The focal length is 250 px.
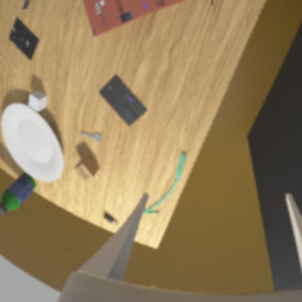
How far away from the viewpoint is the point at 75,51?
41.9cm

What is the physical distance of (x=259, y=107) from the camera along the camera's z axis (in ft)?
4.15

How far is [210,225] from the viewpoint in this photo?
1.86 m

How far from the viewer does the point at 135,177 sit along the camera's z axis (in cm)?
52.7

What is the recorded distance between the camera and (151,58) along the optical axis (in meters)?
0.38

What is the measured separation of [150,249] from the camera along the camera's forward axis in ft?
7.31

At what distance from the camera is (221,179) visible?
1.59m

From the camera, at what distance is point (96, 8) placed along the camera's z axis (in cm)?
35.0
